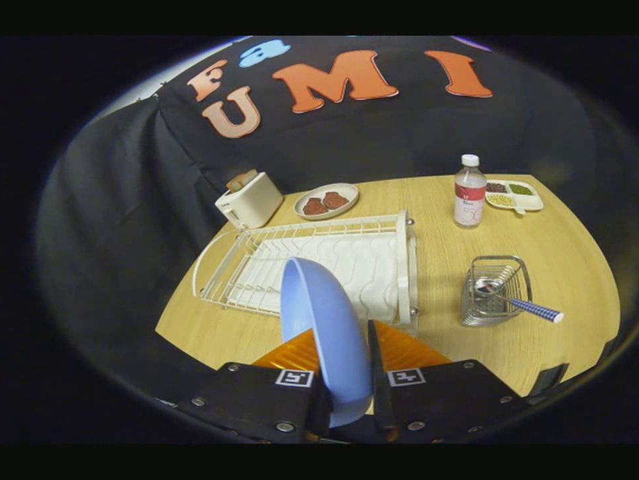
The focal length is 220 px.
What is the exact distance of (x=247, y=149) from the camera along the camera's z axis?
734mm

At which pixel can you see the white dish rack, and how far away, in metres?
(348, 258), 0.421 metres

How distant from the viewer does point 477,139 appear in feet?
1.453

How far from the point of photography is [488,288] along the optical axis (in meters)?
0.261

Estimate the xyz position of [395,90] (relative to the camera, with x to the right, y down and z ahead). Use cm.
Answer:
(18.2, -46.4, 42.2)

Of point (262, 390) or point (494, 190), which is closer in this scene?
point (262, 390)

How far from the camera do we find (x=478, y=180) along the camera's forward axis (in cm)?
28.4

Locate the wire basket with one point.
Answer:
(495,290)

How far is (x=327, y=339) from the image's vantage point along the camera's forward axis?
9.1 cm

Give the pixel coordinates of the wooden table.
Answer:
(552, 253)

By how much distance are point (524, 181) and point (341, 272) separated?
590 millimetres

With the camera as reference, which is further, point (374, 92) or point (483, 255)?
point (374, 92)

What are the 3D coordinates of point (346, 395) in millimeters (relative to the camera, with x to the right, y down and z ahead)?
(10, 82, 75)

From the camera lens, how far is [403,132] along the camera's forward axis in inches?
20.61

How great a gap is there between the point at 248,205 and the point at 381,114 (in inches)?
18.83

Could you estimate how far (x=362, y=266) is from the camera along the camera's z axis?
1.285 ft

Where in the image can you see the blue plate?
(324, 327)

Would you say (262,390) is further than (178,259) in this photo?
No

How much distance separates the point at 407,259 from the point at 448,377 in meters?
0.194

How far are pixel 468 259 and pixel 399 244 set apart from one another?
7.51 inches

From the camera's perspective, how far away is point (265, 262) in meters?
0.515
